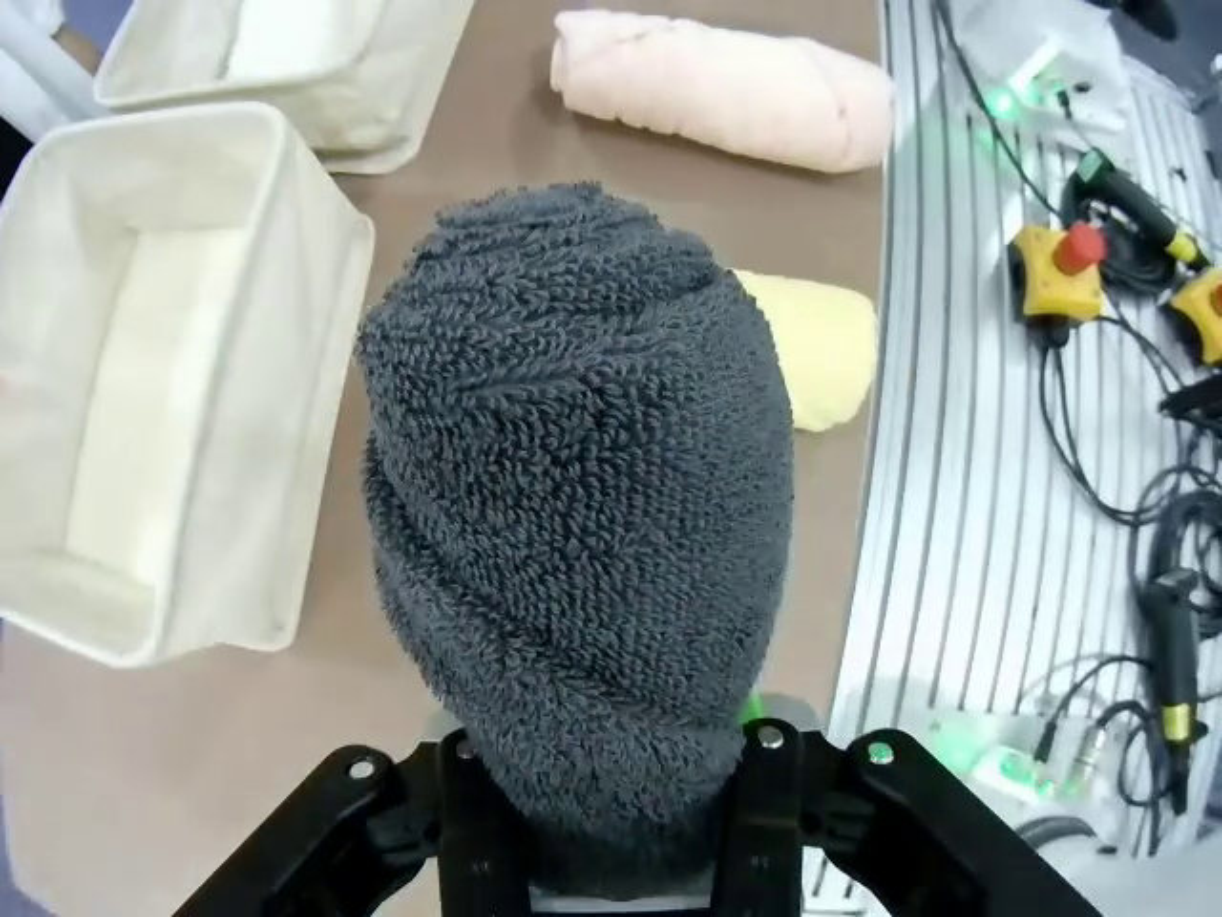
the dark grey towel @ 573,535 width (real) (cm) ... 5.8
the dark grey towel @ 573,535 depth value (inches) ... 3.2
